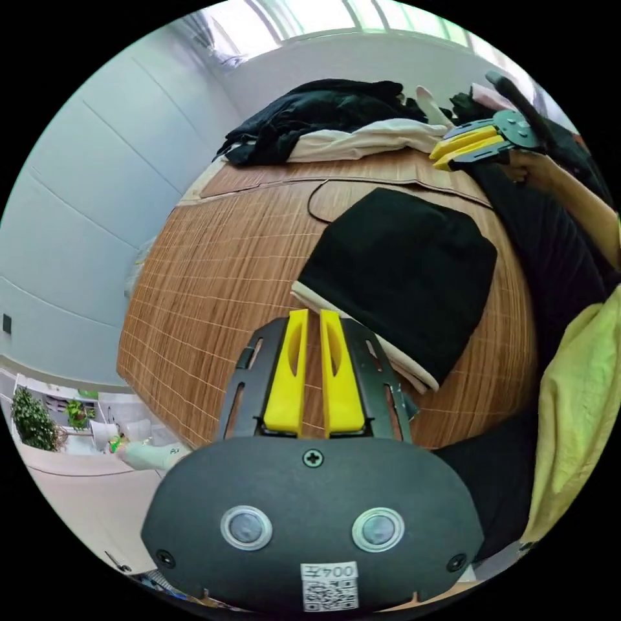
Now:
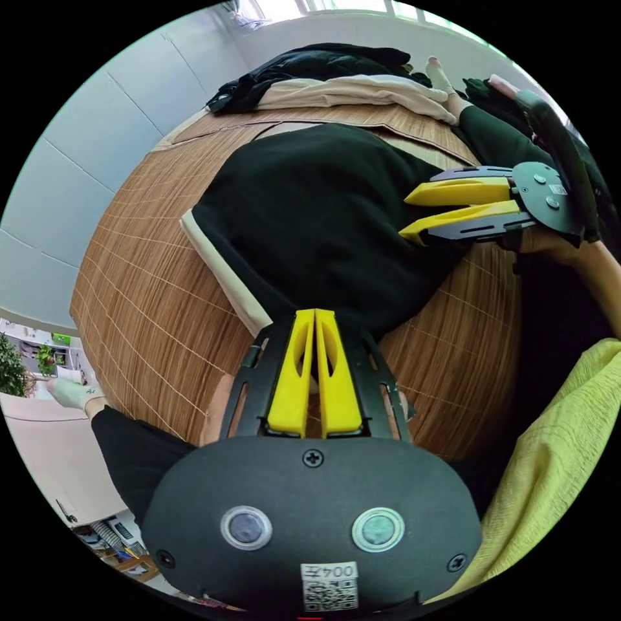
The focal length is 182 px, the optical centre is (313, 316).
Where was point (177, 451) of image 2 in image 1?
hidden
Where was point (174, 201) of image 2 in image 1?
[248, 262]
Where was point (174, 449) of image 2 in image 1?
hidden
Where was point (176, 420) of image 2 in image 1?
hidden
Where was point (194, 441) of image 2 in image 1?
hidden
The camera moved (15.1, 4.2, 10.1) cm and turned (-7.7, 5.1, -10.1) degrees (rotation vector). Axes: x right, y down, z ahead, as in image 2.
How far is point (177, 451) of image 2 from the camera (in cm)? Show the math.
Match in image 1: hidden, so can't triangulate
Depth by eye: about 18.6 cm
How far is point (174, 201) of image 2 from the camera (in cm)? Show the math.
Match in image 1: (248, 262)
Lens distortion: too large to triangulate
Depth by eye: about 29.6 cm
